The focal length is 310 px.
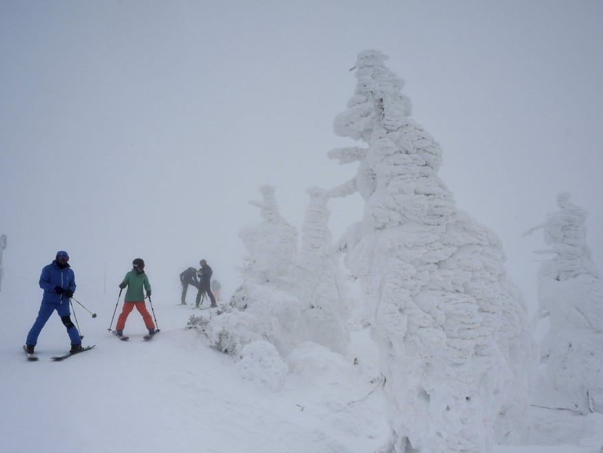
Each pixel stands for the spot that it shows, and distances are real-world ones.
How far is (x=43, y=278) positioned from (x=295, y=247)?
30.4 ft

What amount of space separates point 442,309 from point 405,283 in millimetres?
735

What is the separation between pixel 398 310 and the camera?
216 inches

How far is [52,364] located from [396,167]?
7.88 metres

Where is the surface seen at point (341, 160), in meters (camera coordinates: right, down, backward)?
(0.97, -1.57, -7.25)

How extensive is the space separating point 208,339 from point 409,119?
8.15 m

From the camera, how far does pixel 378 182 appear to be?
6.44 metres

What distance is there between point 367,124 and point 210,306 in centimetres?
1206

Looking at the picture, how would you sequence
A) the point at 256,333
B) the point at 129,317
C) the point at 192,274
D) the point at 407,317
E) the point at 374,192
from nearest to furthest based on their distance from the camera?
the point at 407,317 → the point at 374,192 → the point at 256,333 → the point at 129,317 → the point at 192,274

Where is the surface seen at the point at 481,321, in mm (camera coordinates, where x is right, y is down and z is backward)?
(3186, 1672, -5277)

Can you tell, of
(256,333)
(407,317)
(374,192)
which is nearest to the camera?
(407,317)

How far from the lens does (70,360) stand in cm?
659

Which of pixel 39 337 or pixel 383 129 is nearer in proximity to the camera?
pixel 383 129

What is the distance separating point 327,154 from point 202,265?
31.4 ft

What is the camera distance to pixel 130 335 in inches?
348

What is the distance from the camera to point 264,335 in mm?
10712

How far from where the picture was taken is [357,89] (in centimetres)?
656

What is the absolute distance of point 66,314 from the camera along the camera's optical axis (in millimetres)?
6945

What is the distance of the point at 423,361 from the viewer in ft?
17.1

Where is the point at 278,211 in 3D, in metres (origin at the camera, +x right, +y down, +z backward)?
(-1.10, -0.72, -14.94)

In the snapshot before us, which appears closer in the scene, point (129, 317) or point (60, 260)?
point (60, 260)

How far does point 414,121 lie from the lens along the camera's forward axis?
626 cm

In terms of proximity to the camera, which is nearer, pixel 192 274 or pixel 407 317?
pixel 407 317
